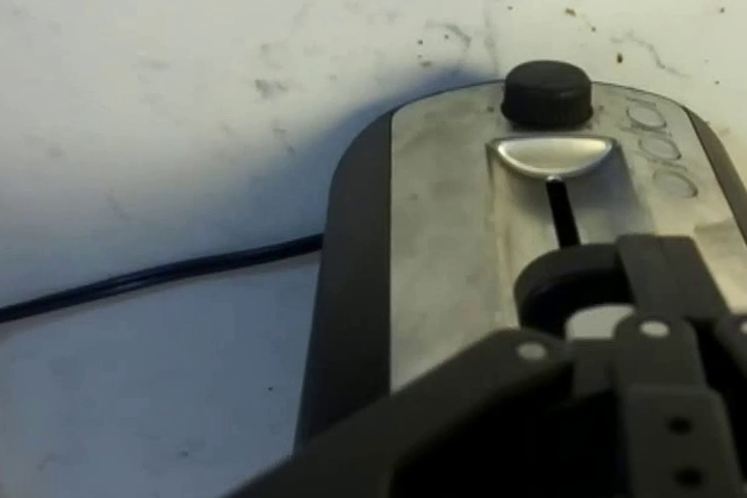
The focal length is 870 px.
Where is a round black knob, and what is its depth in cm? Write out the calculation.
Position in the image: (543, 105)
Endpoints: (503, 95), (590, 95)
Apparent span = 590 - 503 = 87 px
Real span ≈ 2.7 cm
Distance = focal length · real span / apparent span = 870 · 2.7 / 87 = 27.0 cm
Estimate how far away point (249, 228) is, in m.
0.342
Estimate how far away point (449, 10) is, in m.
0.300
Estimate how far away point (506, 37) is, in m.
0.307
